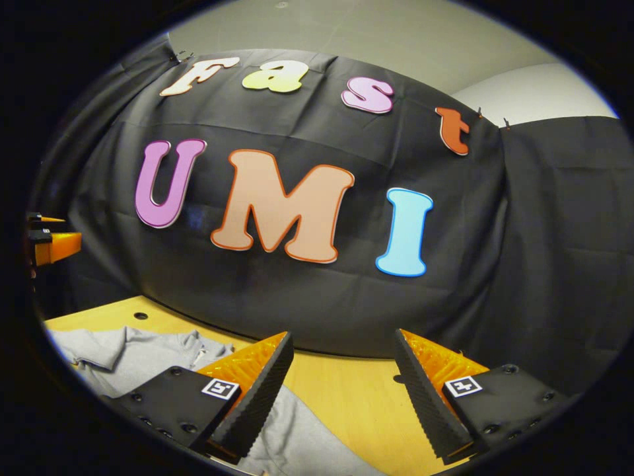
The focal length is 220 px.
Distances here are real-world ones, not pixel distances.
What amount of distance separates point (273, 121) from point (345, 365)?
91.0 cm

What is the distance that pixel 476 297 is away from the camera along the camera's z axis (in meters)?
0.609

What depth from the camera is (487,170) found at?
2.207 feet

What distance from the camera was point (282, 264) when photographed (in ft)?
1.963

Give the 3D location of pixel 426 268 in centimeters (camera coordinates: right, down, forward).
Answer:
(35.3, 11.3, 61.4)

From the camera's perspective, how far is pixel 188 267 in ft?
1.938

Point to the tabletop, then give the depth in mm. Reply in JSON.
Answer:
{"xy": [349, 390], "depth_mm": 411}

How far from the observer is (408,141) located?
0.647 meters

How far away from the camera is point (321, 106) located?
625mm

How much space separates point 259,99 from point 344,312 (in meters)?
0.874

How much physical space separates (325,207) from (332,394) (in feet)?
1.905

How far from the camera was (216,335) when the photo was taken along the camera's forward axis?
57.3 cm

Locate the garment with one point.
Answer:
[124, 350]

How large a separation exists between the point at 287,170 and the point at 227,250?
1.040ft

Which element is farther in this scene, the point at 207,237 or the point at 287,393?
the point at 207,237

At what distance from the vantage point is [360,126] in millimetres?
634

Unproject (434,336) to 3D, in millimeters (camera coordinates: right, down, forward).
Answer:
(412, 405, 599)

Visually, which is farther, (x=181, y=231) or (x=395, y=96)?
(x=395, y=96)

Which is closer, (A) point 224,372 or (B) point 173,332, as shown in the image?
(A) point 224,372
